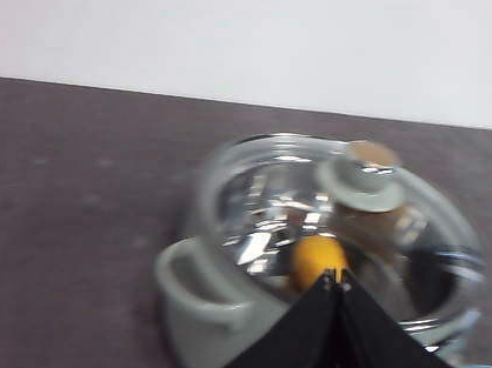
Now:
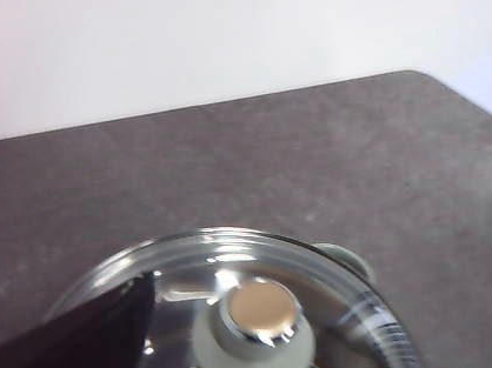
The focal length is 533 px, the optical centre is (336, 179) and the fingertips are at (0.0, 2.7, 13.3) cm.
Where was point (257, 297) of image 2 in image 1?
[371, 149]
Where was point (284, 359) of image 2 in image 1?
[377, 196]
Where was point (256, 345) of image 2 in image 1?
[363, 171]
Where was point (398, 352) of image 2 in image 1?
[469, 265]
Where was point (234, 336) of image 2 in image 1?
[351, 165]
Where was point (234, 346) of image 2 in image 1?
[349, 173]
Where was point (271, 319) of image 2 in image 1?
[378, 160]
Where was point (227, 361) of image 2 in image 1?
[339, 185]
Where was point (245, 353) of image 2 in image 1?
[354, 177]
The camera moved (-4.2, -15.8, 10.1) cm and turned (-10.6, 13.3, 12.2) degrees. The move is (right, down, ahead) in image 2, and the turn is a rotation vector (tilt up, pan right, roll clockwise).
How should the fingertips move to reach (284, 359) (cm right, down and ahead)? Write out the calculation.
Same point in image 1: (377, 196)
Lens distortion: small
Without the rotation = (377, 196) rotated by (10.6, -13.3, -12.2) degrees = (245, 101)
Parallax in y = 101 − 359 = -258 px
Pixels from centre = 101 − 179 = -78 px
Depth = (focal length × move down − pixels from centre × move ahead) / parallax = (533 × (-15.8) − (-78) × 10.1) / (-258) = (-8421.4 − (-787.8)) / (-258) = -7633.6 / (-258) = 29.6 cm
Right of the camera = (x − centre x) × depth / focal length = (284 − 336) × 29.6 / 533 = -2.9 cm
Down from the camera = (y − centre y) × depth / focal length = (359 − 179) × 29.6 / 533 = 10.0 cm
From the fingertips = (right, down, depth) − fingertips = (-2.9, 10.0, 29.6) − (0.0, 2.7, 13.3) = (-2.9, 7.3, 16.3) cm
Would the fingertips close on that exact spot? no
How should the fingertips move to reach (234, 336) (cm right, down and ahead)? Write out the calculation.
Same point in image 1: (351, 165)
Lens distortion: small
Without the rotation = (351, 165) rotated by (10.6, -13.3, -12.2) degrees = (211, 74)
Parallax in y = 74 − 336 = -262 px
Pixels from centre = 74 − 179 = -105 px
Depth = (focal length × move down − pixels from centre × move ahead) / parallax = (533 × (-15.8) − (-105) × 10.1) / (-262) = (-8421.4 − (-1060.5)) / (-262) = -7360.9 / (-262) = 28.1 cm
Right of the camera = (x − centre x) × depth / focal length = (234 − 336) × 28.1 / 533 = -5.4 cm
Down from the camera = (y − centre y) × depth / focal length = (336 − 179) × 28.1 / 533 = 8.3 cm
From the fingertips = (right, down, depth) − fingertips = (-5.4, 8.3, 28.1) − (0.0, 2.7, 13.3) = (-5.4, 5.6, 14.8) cm
Would the fingertips close on that exact spot? no
